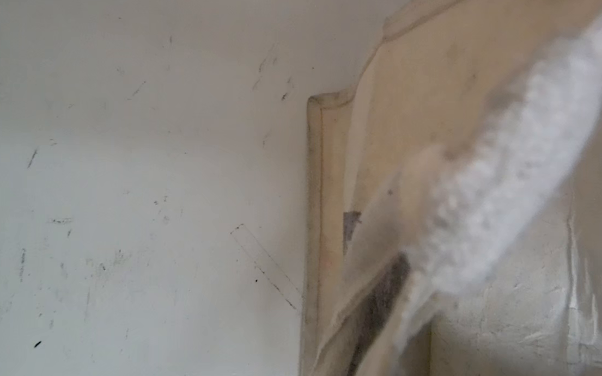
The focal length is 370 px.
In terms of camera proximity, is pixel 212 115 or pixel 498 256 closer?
pixel 498 256

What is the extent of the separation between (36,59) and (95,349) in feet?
0.653

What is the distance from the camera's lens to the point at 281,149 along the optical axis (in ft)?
1.038

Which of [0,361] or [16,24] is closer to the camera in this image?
[0,361]

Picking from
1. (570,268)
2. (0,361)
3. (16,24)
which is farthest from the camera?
(16,24)

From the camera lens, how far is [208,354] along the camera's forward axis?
28.3cm

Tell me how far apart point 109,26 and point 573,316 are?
41.1 cm

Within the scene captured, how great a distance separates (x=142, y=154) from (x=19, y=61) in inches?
3.94

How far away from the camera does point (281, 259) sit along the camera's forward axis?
302 millimetres

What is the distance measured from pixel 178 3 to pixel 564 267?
364 millimetres

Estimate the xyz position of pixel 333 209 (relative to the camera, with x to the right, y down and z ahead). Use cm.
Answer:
(3.0, 1.7, 30.9)

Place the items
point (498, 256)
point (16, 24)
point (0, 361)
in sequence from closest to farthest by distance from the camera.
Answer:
point (498, 256)
point (0, 361)
point (16, 24)

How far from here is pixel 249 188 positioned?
307 mm

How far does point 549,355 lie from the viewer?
0.822 ft

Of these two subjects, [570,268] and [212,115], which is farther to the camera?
[212,115]

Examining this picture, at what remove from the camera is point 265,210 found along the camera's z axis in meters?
0.306

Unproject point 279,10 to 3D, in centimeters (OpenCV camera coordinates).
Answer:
(-1.7, -14.8, 33.6)

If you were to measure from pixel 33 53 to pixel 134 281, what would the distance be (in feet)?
0.562

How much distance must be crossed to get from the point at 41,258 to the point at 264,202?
0.153 metres

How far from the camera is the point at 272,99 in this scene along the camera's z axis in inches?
12.67

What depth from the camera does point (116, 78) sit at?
305 millimetres

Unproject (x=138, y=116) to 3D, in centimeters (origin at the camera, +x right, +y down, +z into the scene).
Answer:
(-12.1, -5.1, 30.3)

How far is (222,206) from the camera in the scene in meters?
0.302
